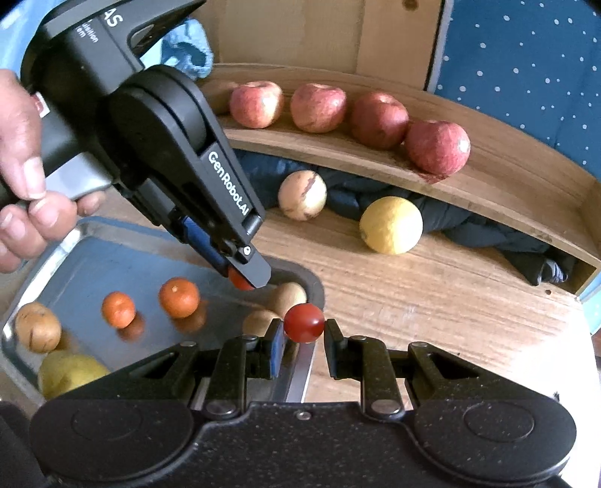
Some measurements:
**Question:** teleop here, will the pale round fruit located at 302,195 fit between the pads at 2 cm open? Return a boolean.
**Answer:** false

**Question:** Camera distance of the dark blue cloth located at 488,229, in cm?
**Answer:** 27.4

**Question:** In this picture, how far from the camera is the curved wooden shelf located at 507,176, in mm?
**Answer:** 288

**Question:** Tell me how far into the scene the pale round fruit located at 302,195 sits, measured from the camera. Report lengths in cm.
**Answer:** 27.0

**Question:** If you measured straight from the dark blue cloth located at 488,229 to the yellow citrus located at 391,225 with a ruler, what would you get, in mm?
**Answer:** 140

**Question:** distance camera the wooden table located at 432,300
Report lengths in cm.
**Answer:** 24.1

